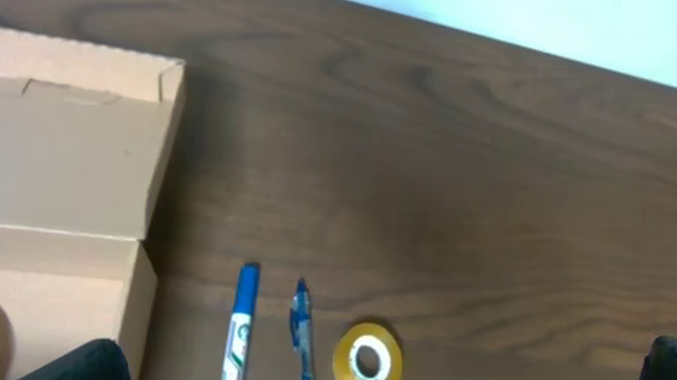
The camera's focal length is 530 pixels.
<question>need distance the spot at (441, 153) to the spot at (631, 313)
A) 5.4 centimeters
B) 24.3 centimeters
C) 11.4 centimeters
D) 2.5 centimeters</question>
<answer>B</answer>
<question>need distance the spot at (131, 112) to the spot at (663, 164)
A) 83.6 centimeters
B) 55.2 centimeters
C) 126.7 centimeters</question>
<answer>B</answer>
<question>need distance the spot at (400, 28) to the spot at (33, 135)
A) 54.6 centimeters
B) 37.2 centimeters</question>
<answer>B</answer>
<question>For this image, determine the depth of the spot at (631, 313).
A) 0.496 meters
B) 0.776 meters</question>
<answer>A</answer>
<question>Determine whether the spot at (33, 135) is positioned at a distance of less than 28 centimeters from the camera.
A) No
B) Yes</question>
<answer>A</answer>
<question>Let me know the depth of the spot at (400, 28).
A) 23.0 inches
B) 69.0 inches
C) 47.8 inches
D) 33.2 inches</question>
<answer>A</answer>
